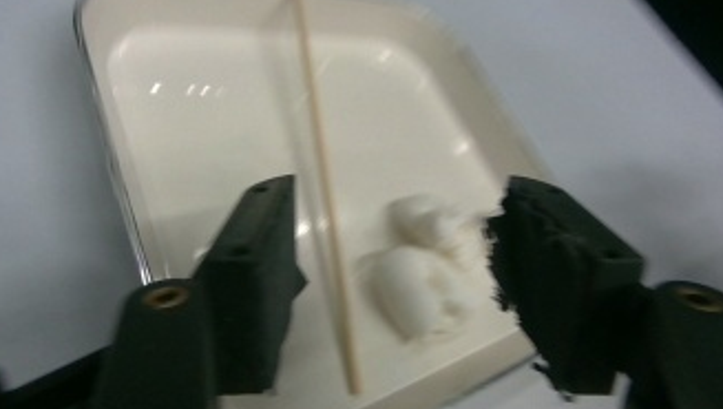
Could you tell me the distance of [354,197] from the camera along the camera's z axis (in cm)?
16.3

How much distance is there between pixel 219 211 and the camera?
0.453ft

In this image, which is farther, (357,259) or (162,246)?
(357,259)

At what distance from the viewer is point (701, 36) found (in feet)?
1.980

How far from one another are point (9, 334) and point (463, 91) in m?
0.177

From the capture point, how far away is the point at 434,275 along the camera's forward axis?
0.152 m

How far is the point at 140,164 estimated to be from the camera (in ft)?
0.440

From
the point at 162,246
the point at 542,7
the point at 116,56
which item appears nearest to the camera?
the point at 162,246

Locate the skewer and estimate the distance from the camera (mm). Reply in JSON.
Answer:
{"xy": [326, 173], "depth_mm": 163}

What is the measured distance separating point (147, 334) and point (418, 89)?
0.568 feet

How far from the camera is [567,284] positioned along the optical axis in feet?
0.249

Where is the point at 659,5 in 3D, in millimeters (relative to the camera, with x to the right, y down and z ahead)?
(386, -258, 618)

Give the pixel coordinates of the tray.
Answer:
[113, 144]

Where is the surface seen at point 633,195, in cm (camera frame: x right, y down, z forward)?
(14.4, -0.5, 25.5)

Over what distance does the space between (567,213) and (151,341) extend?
0.070 meters

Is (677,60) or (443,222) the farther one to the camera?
(677,60)

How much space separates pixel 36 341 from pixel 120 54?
90 mm

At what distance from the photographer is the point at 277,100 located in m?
0.170

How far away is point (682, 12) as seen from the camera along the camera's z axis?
609 mm
